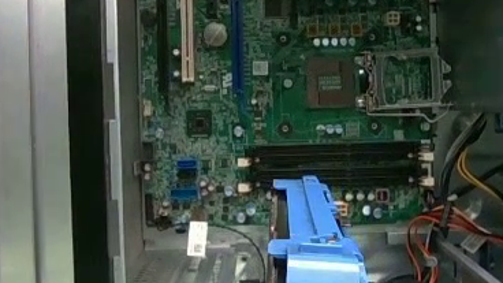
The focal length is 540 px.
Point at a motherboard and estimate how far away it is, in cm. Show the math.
Pixel: (286, 70)
Opposite edges: (141, 82), (442, 78)
Apparent size = √((442 − 141)² + (82 − 78)²) = 301 px
Physical size ≈ 24.5 cm
Distance from the camera = focal length × physical size / apparent size = 540 × 24.5 / 301 = 44.0 cm
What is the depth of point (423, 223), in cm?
45.7
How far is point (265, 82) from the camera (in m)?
0.453
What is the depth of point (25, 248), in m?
0.469
